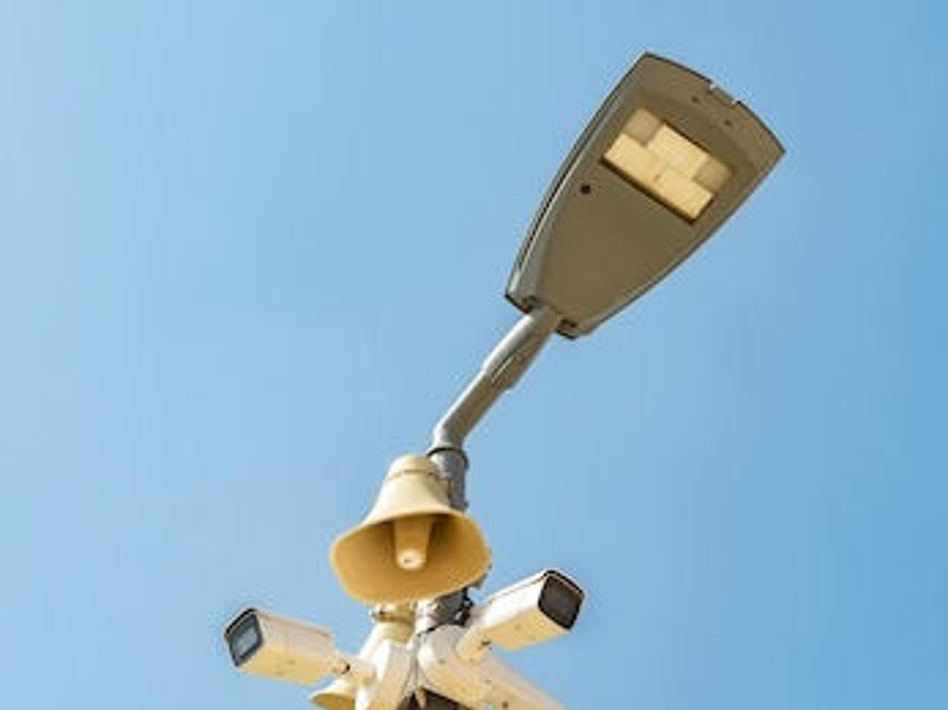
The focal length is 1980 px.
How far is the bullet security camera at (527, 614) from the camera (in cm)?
497.5
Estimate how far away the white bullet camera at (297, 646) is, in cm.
491.8
